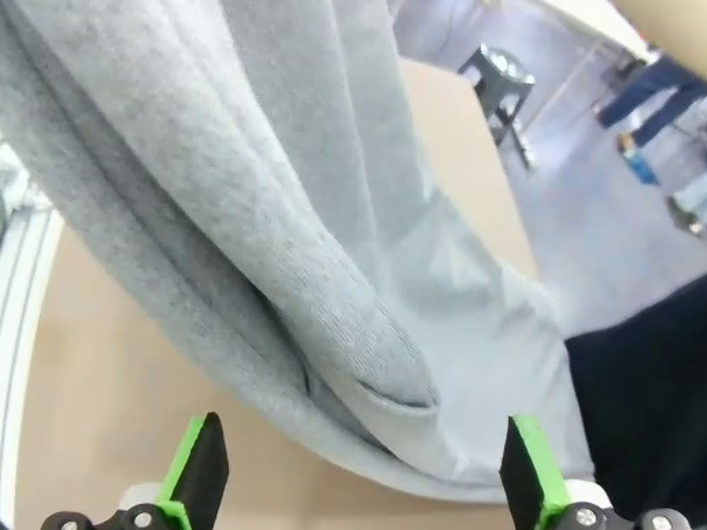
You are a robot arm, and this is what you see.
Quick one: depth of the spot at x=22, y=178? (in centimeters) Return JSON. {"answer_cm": 58.6}
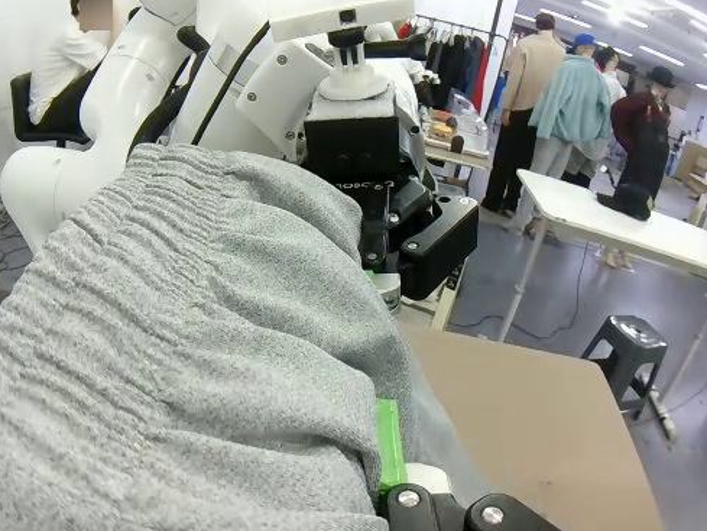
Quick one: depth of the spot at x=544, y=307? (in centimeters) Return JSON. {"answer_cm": 303.6}
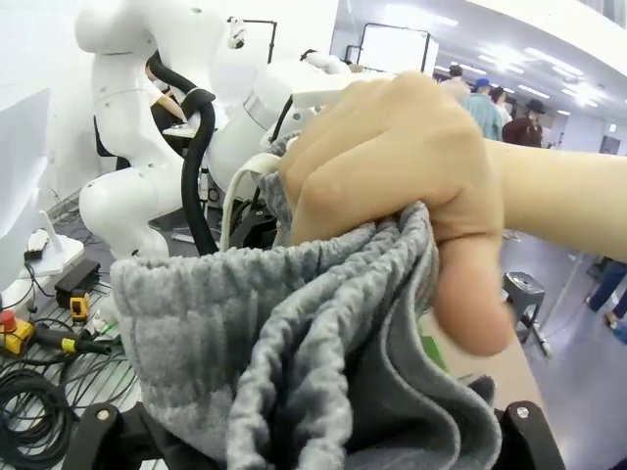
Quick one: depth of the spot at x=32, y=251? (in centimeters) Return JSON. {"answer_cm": 76.4}
